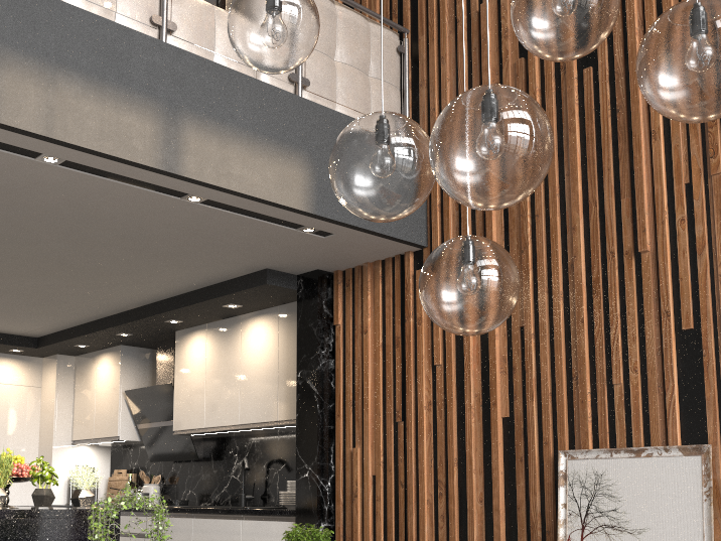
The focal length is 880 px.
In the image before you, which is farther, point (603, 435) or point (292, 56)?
point (603, 435)

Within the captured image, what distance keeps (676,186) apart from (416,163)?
2.57 m

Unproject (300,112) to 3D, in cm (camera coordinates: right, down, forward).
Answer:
(-31, -80, 459)

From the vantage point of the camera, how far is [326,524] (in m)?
5.22

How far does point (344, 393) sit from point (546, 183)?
69.0 inches

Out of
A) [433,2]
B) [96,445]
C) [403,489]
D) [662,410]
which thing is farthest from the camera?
[96,445]

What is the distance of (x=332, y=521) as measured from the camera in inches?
207

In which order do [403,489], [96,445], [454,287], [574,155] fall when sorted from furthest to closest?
[96,445] > [403,489] > [574,155] > [454,287]

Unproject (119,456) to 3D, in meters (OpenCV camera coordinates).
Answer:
(-2.29, 1.76, 8.10)

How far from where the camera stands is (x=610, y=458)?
403cm

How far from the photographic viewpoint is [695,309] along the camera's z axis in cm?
395

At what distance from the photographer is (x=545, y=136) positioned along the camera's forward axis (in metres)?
1.70

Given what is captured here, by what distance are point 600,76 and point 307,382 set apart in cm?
240

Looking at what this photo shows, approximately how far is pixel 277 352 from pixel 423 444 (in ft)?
5.10

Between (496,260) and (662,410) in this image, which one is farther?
(662,410)

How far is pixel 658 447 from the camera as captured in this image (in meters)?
3.88

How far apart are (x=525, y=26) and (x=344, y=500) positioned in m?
3.74

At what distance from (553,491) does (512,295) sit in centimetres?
247

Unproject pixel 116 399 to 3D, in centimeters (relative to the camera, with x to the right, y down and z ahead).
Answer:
(-213, 112, 749)

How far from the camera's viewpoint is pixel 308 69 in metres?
4.80

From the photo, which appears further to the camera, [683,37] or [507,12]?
[507,12]

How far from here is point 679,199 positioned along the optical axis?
4088 millimetres

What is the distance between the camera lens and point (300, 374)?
18.1 feet
